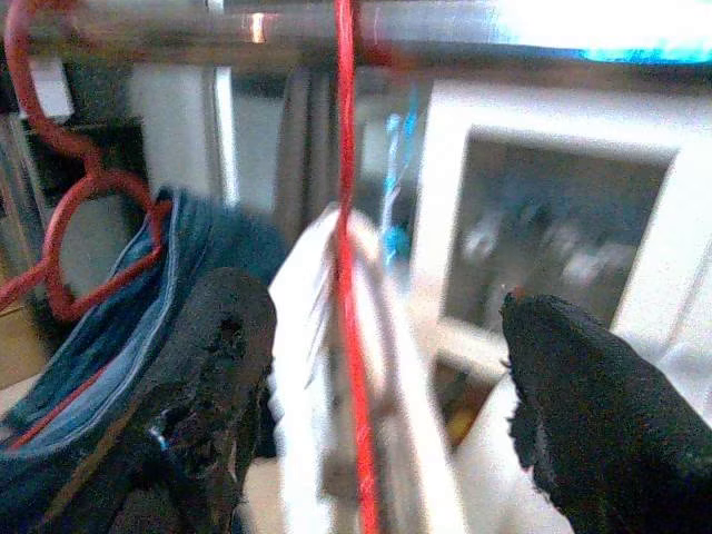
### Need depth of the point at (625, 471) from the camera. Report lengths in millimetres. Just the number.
61

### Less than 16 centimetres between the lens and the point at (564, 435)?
yes

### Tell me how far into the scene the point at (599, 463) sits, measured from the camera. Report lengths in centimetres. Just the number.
6.6

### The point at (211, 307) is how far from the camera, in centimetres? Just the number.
8.0

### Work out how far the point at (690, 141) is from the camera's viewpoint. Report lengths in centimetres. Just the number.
45.5

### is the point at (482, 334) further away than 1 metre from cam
no

